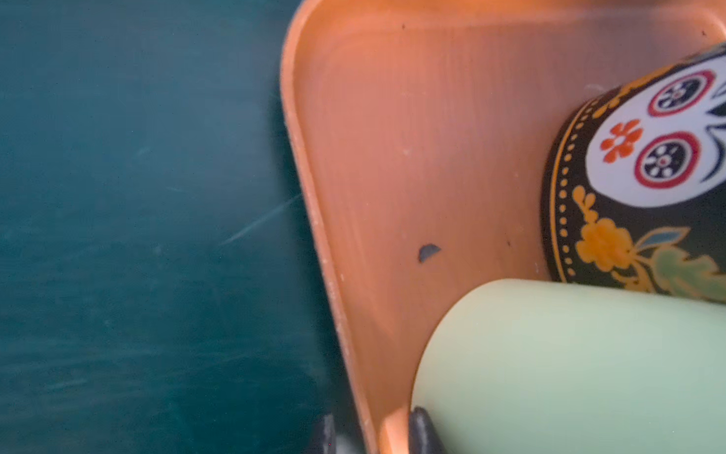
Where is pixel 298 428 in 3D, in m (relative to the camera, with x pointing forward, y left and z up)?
(0.096, 0.019, -0.055)

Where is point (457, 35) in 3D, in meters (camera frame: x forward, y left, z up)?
(0.122, -0.035, 0.065)

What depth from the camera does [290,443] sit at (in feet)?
0.311

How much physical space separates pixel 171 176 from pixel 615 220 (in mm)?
132

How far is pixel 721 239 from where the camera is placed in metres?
0.082

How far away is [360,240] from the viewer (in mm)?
102

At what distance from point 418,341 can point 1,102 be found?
0.394 ft

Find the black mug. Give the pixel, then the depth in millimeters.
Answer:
(703, 176), 87 millimeters

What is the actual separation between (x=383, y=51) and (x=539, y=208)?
81 mm

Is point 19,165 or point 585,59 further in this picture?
point 585,59

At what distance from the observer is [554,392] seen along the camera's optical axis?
0.070m

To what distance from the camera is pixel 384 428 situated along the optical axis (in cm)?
10.1

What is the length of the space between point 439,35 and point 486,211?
0.061 metres

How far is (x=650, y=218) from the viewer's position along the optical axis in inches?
3.75

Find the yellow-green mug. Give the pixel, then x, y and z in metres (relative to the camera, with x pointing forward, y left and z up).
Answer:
[622, 397], at (0.063, -0.051, -0.031)

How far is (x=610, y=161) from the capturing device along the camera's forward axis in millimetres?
107

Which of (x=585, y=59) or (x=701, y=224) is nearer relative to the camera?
(x=701, y=224)

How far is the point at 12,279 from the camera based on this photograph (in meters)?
0.076
